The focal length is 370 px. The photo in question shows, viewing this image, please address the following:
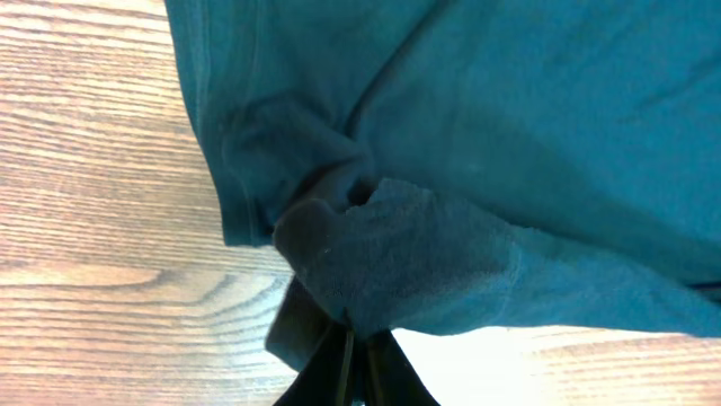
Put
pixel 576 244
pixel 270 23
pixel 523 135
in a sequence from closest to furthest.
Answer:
pixel 270 23 < pixel 523 135 < pixel 576 244

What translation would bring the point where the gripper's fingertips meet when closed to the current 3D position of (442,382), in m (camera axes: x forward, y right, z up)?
(0.160, 0.057, -0.092)

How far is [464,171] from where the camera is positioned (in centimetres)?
20.8

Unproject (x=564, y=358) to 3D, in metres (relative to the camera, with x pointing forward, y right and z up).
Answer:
(0.255, 0.142, -0.108)

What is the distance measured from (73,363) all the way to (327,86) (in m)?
0.241

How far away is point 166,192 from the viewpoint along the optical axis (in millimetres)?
207

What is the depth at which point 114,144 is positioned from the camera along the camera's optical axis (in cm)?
19.8

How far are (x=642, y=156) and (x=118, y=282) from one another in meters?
0.321

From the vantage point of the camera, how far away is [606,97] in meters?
0.200

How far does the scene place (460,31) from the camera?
0.186 m

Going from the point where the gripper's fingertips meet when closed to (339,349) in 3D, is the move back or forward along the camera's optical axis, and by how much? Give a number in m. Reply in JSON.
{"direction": "back", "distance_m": 0.022}

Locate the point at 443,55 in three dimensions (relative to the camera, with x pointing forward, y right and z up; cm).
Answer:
(18.9, 4.2, 7.7)

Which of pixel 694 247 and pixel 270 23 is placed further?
pixel 694 247

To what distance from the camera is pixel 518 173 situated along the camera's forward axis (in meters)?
0.210

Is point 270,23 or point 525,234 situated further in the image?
point 525,234

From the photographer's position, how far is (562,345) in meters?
0.252

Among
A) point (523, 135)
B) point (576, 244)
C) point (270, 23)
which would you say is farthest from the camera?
point (576, 244)

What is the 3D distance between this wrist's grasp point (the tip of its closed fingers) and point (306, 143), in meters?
0.124

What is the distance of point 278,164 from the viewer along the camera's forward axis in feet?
0.647

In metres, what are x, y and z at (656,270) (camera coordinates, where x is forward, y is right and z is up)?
(0.233, 0.189, -0.042)

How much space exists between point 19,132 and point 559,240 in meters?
0.311

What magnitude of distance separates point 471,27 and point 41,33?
216 millimetres

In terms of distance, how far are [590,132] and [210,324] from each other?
25.6 centimetres

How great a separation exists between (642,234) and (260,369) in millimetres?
260

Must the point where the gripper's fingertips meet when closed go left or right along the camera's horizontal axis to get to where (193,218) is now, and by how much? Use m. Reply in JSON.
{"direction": "left", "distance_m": 0.097}

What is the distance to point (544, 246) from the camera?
22.0cm
